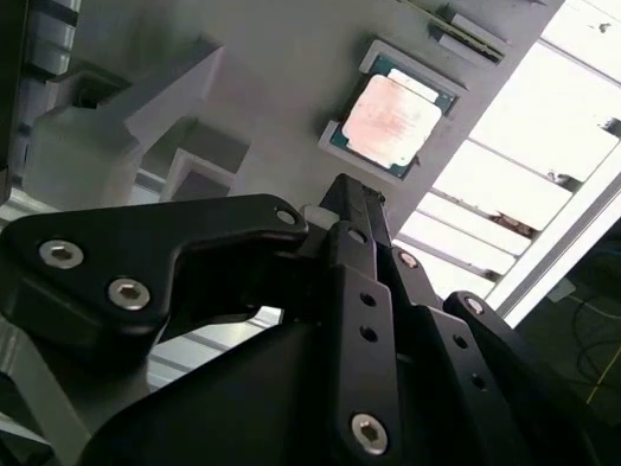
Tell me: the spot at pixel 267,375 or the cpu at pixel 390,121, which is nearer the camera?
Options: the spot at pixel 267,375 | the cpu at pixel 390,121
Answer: the spot at pixel 267,375
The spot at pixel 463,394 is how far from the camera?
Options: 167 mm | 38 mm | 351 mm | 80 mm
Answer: 80 mm
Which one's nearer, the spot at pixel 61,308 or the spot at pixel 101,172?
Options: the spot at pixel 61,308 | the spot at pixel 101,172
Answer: the spot at pixel 61,308
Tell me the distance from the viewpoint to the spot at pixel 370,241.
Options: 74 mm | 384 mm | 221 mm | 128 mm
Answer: 128 mm
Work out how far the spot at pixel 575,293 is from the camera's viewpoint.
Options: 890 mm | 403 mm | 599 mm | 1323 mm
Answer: 1323 mm
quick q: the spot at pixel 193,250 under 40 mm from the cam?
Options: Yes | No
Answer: No
